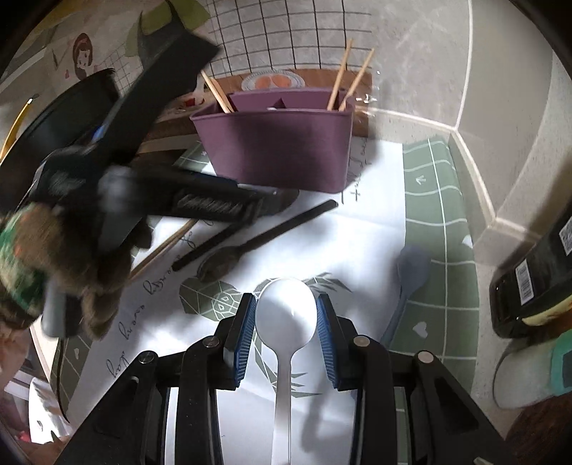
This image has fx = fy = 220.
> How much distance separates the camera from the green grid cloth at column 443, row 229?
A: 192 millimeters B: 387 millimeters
A
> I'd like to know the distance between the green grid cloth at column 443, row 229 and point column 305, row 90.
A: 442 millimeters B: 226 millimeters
B
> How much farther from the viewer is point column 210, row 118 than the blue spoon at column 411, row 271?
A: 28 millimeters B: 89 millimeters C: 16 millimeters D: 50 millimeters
A
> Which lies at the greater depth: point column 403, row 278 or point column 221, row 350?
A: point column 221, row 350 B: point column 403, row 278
B
